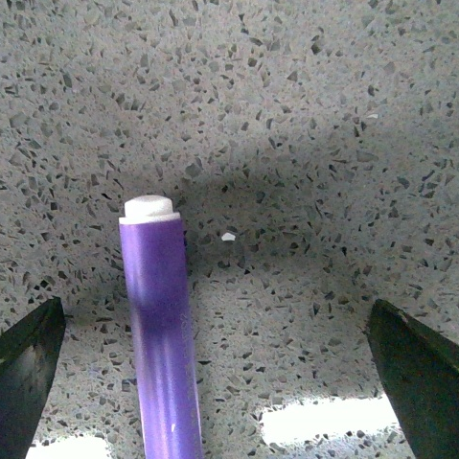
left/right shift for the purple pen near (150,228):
1.6cm to the left.
